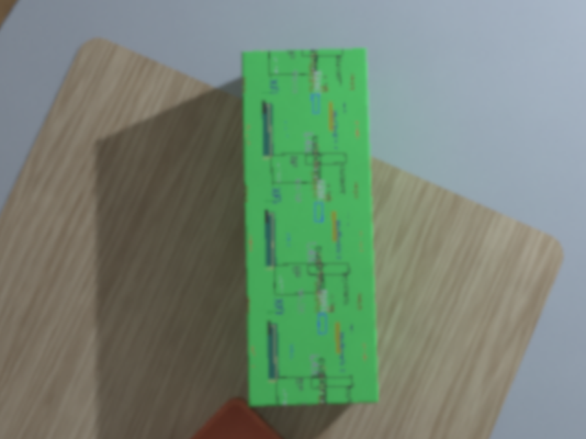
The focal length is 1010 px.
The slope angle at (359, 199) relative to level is 0°.
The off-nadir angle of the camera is 2°.
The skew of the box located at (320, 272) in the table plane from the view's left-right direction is 88°.
